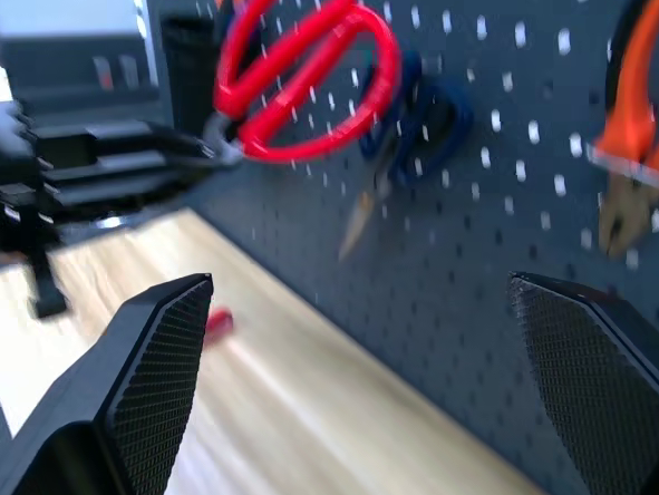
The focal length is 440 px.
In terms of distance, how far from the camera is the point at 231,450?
1.130 ft

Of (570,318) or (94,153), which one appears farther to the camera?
(94,153)

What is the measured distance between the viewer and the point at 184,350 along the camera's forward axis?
8.5 centimetres

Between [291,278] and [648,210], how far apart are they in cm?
36.0

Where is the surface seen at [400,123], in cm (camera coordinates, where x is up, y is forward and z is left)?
(7.5, 26.7, -4.3)

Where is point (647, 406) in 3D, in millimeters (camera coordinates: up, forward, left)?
(-23, 64, -46)

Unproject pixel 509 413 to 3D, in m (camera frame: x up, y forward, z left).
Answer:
(-0.123, 0.329, -0.133)

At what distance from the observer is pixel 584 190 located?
226 millimetres

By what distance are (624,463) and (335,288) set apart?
1.240 ft

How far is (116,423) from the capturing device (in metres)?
0.059

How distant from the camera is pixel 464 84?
251mm

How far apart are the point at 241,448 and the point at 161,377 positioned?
310mm

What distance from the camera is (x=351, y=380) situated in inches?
16.03

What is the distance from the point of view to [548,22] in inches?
8.30

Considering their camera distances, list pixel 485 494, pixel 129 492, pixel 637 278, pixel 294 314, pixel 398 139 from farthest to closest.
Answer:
pixel 294 314 → pixel 485 494 → pixel 398 139 → pixel 637 278 → pixel 129 492

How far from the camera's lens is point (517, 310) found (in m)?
0.104

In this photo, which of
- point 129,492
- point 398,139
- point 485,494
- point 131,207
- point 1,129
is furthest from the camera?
point 485,494

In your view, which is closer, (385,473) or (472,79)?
(472,79)

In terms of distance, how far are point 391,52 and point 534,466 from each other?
30.9 cm

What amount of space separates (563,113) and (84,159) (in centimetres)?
22.6

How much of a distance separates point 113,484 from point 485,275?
0.879 ft

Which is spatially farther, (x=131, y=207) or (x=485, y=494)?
(x=485, y=494)

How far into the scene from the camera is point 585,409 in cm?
7.8
